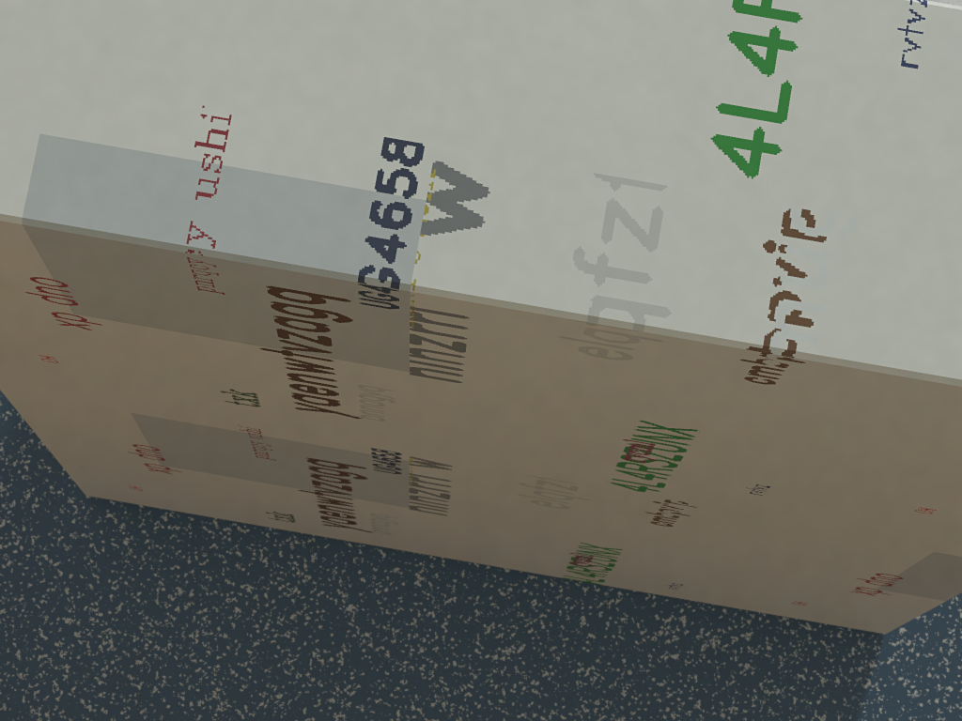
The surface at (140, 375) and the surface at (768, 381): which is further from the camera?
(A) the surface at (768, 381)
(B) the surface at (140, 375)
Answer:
(B)
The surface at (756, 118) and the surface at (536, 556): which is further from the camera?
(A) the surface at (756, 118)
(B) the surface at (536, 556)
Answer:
(B)
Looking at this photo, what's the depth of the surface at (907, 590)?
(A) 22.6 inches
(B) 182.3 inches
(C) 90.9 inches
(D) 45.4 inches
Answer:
(A)
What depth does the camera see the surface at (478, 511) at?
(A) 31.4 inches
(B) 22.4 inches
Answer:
(B)
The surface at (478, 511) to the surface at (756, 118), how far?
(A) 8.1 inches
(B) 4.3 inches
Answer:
(A)
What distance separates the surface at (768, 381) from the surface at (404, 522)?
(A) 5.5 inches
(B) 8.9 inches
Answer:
(B)
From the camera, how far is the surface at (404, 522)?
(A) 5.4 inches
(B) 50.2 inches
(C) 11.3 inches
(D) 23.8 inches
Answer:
(D)
